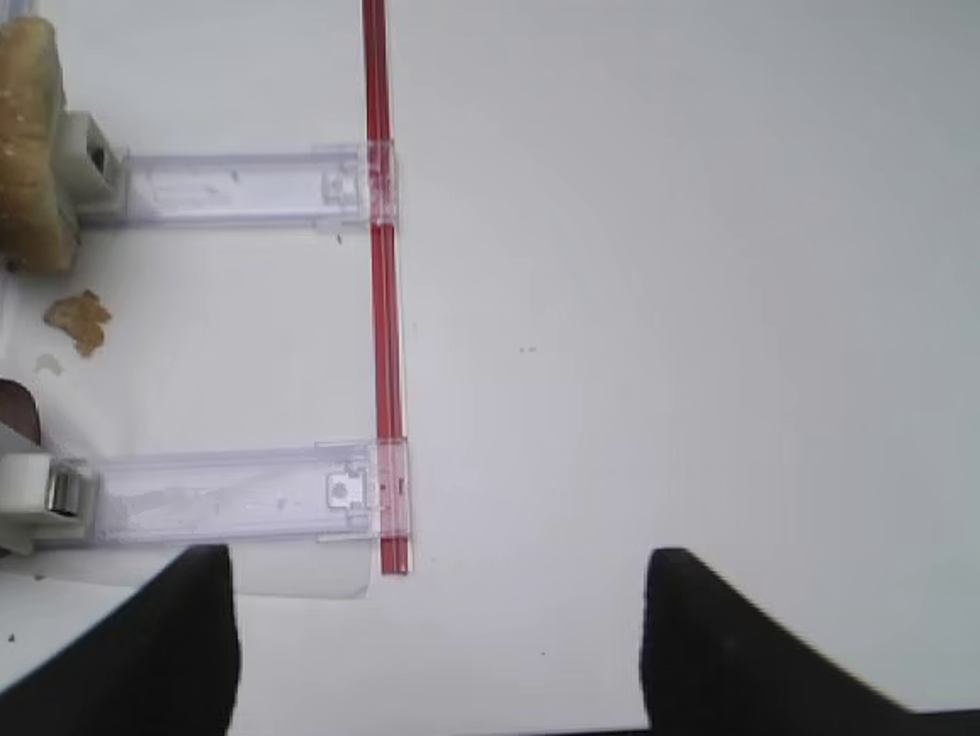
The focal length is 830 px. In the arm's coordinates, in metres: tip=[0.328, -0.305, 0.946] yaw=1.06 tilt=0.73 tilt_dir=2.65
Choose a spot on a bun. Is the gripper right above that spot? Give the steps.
Bun: pixel (31, 216)
Where the gripper would land: (443, 656)
Gap right in the picture ≈ -0.143 m
Gap up in the picture ≈ 0.143 m
Picture right, in the arm's axes = (cos(yaw), sin(yaw)) = (cos(1.06), sin(1.06)) = (0.489, 0.872)
Picture up, in the arm's axes = (-sin(yaw), cos(yaw)) = (-0.872, 0.489)
Move = gap right × picture right + gap up × picture up = -0.143 × (0.489, 0.872) + 0.143 × (-0.872, 0.489) = (-0.195, -0.055) m
Target = tip + move = (0.328, -0.305) + (-0.195, -0.055) = (0.133, -0.360) m
Length of the move = √((-0.195)² + (-0.055)²) = 0.203 m
Lined up (within 0.02 m)? 0.203 ≥ 0.02, so no
